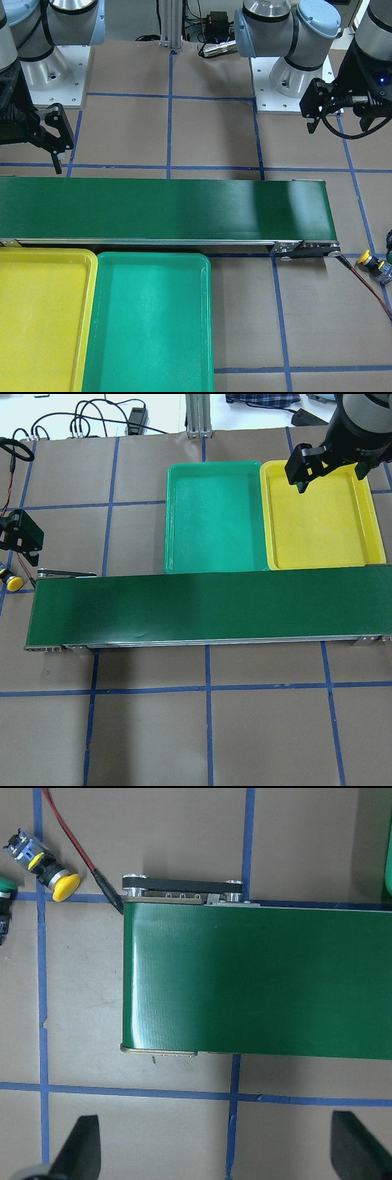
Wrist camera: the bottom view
Check: the point at 206,929 nearer than 720 millimeters to camera? (yes/no)
Yes.
What's the distance to the point at 314,1106 from the camera position?
477 millimeters.
farther from camera: the point at 360,1093 than the point at 183,923? (yes/no)
Yes.
Tell me if the point at 17,941 is nearer to the camera than 700 millimeters. (yes/no)
Yes.
For the log: distance between the point at 71,871 and the point at 206,929?
183 millimeters.
How far would I have to move to get from the point at 314,1106 to the point at 183,923 in a straight line?
287 millimeters.
How far away from the viewer does the point at 324,1118 sit?
480 millimeters.
